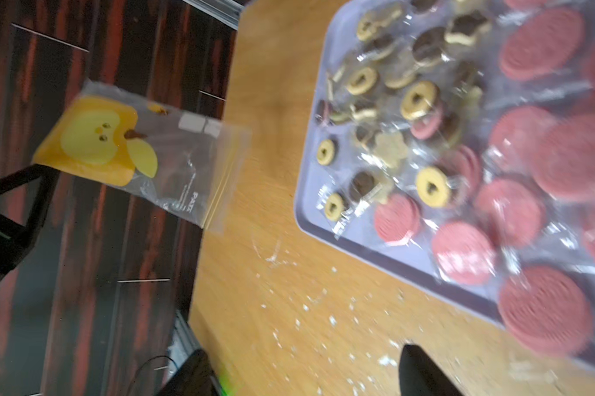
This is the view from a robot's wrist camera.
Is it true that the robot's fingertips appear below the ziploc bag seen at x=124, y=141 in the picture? yes
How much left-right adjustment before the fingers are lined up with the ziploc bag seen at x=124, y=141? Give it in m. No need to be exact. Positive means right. -0.18
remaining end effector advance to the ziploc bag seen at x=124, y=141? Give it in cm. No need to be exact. 23
